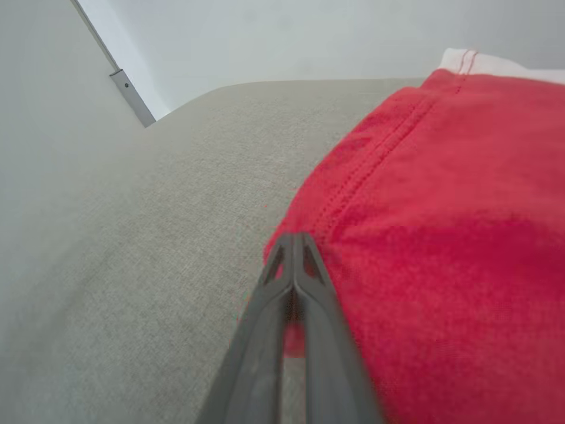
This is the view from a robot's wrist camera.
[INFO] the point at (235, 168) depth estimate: 242 mm
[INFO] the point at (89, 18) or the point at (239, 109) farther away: The point at (89, 18)
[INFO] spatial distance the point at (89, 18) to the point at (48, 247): 834 mm
